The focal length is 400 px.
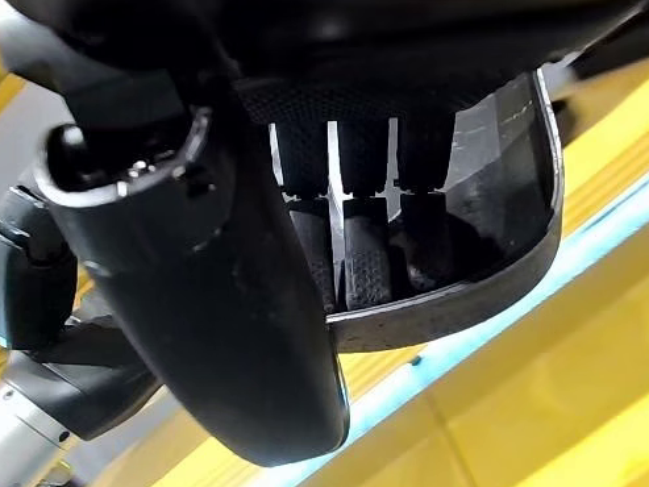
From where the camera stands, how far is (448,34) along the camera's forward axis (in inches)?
2.06

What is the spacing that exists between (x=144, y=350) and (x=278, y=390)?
0.087ft

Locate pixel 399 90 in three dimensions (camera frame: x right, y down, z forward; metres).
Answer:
(0.012, -0.025, 0.065)

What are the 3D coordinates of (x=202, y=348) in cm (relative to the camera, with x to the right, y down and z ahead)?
(-2.1, 1.8, 6.8)

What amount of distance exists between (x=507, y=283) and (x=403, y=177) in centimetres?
4.3

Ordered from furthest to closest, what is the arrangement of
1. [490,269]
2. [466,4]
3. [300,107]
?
[490,269], [300,107], [466,4]

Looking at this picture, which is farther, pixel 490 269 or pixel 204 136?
pixel 490 269

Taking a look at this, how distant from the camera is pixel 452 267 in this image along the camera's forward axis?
0.11m

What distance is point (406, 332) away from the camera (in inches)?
4.03

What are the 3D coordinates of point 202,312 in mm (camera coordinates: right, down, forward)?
(-20, 11, 63)

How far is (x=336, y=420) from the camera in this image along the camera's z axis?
90 mm

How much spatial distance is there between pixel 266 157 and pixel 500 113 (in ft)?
0.38

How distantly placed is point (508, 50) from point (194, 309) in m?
0.06

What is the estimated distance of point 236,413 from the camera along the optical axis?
3.10 inches

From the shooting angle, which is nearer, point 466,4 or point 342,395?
point 466,4

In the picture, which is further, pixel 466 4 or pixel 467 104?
pixel 467 104

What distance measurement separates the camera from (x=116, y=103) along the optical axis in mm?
54

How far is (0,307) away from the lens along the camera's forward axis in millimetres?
185

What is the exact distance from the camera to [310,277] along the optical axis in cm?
7.6

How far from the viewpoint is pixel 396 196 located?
5.00 inches

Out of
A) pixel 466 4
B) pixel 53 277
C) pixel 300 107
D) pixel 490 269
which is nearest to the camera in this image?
pixel 466 4

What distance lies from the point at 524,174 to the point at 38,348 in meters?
0.23

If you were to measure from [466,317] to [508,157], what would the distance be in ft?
0.21
